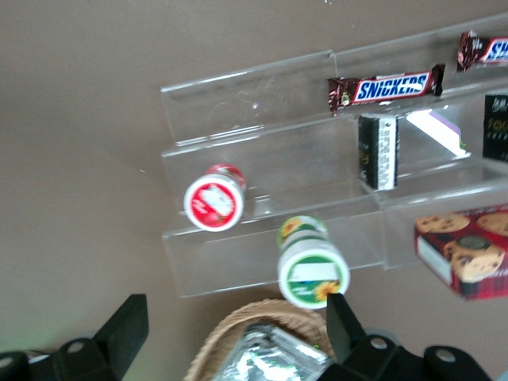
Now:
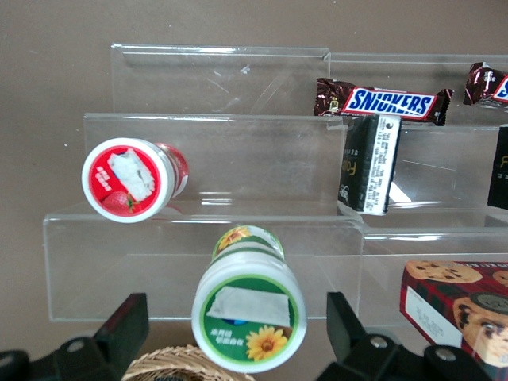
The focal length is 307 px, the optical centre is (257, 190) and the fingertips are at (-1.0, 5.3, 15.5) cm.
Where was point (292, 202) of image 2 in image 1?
[325, 186]
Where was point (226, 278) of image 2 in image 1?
[296, 260]
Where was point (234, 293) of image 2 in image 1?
[302, 267]
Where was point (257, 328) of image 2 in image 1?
[319, 283]
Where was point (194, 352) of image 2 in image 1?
[271, 303]
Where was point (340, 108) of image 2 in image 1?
[350, 100]
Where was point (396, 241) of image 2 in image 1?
[407, 205]
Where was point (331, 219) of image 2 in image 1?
[356, 199]
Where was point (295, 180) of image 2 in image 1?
[325, 169]
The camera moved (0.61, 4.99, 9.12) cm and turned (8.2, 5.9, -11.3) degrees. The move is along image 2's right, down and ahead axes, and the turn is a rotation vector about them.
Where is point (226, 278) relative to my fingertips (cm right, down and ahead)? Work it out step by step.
Same point in image 1: (296, 260)
Lens distortion: small
Corrected for the turn = (296, 260) rotated by (-8.2, -5.9, 11.3) degrees = (246, 311)
Parallax in y = 311 - 278 = 33 px
Pixels from centre = 311 - 190 = 121 px
Depth = (focal length × move down - pixels from centre × move ahead) / parallax = (307 × 4.99 - 121 × 9.12) / 33 = (1531.93 - 1103.52) / 33 = 428.41 / 33 = 13.0 cm
Right of the camera = (x - centre x) × depth / focal length = (226 - 257) × 13.0 / 307 = -1.3 cm
Down from the camera = (y - centre y) × depth / focal length = (278 - 190) × 13.0 / 307 = 3.7 cm
From the fingertips = (right, down, depth) - fingertips = (-1.3, 3.7, 13.0) - (-1.0, 5.3, 15.5) = (-0.3, -1.6, -2.5) cm
Between the fingers? no
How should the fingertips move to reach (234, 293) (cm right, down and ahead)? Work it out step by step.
Same point in image 1: (302, 267)
Lens distortion: small
Corrected for the turn = (302, 267) rotated by (-8.2, -5.9, 11.3) degrees = (251, 319)
Parallax in y = 319 - 293 = 26 px
Pixels from centre = 319 - 190 = 129 px
Depth = (focal length × move down - pixels from centre × move ahead) / parallax = (307 × 4.99 - 129 × 9.12) / 26 = (1531.93 - 1176.48) / 26 = 355.45 / 26 = 13.7 cm
Right of the camera = (x - centre x) × depth / focal length = (234 - 257) × 13.7 / 307 = -1.0 cm
Down from the camera = (y - centre y) × depth / focal length = (293 - 190) × 13.7 / 307 = 4.6 cm
From the fingertips = (right, down, depth) - fingertips = (-1.0, 4.6, 13.7) - (-1.0, 5.3, 15.5) = (0.0, -0.7, -1.8) cm
Between the fingers? maybe
